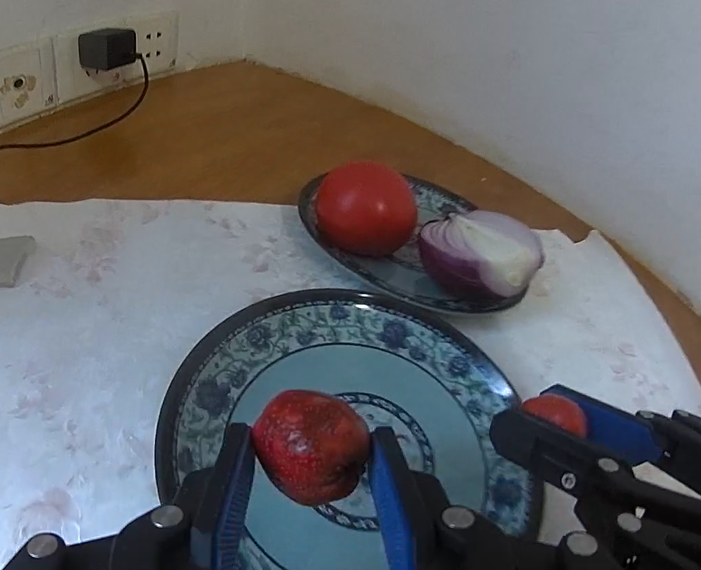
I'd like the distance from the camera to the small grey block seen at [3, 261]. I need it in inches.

Roughly 7.5 inches from the viewpoint.

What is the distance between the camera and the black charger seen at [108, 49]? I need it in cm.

About 32.3 centimetres.

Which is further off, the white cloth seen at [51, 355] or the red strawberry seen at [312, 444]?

It would be the white cloth.

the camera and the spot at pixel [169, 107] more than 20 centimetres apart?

yes

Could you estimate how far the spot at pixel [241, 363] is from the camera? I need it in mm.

The depth is 185 millimetres.

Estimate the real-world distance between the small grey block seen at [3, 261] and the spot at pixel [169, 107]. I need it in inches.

About 11.2 inches, straight-line.

